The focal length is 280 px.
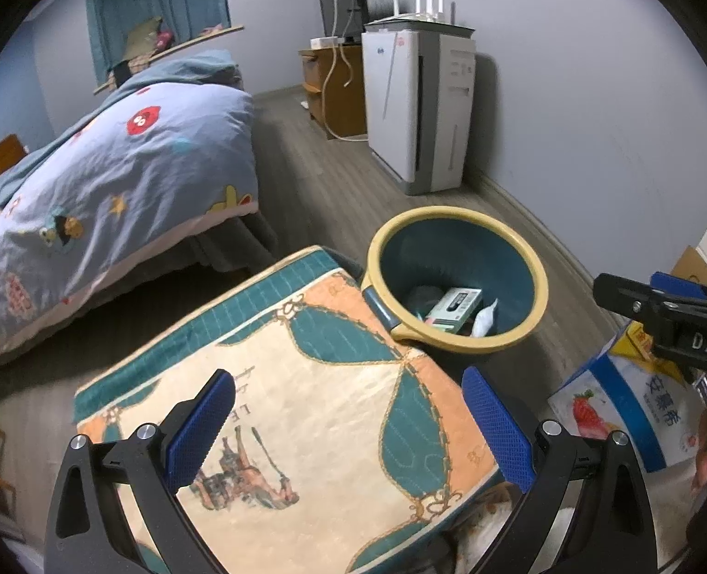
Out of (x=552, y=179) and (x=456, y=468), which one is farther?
(x=552, y=179)

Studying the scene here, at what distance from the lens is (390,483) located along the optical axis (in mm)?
228

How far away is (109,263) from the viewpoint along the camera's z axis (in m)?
0.416

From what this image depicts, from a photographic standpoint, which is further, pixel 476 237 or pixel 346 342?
pixel 476 237

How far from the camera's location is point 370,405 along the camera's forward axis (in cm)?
28.5

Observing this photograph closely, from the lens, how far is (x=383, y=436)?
262 millimetres

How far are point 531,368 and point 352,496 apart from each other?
0.492 m

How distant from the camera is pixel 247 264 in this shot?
2.031ft

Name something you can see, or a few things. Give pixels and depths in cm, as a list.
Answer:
- teal-and-orange cushion [303, 401]: 29.2 cm
- bed [118, 180]: 35.6 cm

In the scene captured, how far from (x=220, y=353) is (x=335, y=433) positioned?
181mm

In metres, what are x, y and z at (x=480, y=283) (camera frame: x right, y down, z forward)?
(0.241, -0.007, 0.502)

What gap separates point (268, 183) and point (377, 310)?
0.928m

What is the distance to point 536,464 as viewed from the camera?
5.3cm

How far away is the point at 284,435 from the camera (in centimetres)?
26.8

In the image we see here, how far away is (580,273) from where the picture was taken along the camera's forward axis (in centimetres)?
59.6

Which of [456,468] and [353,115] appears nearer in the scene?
[456,468]

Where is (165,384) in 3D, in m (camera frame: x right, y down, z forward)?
(-0.251, 0.130, 0.302)

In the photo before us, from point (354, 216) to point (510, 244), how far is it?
0.553 metres
